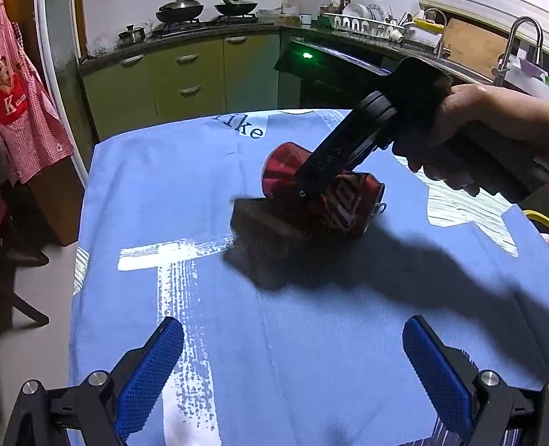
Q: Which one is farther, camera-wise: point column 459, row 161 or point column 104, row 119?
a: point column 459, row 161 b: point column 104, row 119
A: b
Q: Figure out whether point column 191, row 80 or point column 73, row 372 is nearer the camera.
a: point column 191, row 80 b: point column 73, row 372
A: b
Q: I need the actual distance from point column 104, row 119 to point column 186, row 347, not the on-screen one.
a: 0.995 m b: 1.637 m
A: b
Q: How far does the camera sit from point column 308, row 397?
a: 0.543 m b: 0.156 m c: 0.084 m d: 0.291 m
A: b
